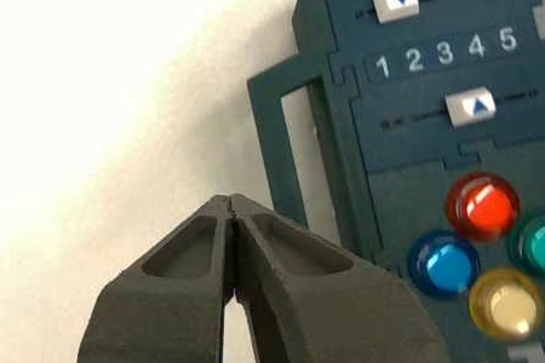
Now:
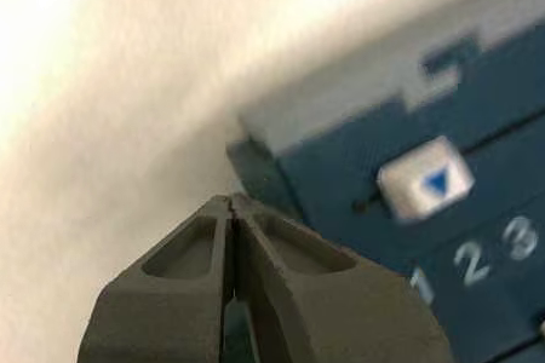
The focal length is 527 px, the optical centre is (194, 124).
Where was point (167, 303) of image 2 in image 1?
on the gripper
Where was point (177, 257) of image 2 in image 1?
on the gripper
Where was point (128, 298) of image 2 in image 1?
on the gripper
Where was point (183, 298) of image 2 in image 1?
on the gripper
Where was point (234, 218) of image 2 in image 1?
on the gripper
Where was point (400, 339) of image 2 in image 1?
on the gripper
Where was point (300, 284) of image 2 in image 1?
on the gripper
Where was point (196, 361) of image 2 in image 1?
on the gripper
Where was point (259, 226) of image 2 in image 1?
on the gripper
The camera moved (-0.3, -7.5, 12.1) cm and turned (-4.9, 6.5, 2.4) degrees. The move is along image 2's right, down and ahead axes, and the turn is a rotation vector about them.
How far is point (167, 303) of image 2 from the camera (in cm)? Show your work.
Match in image 1: it moves with the camera, so can't triangulate
Estimated depth: about 8.0 cm
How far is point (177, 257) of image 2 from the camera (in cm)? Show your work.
Match in image 1: it moves with the camera, so can't triangulate
Estimated depth: about 10.0 cm
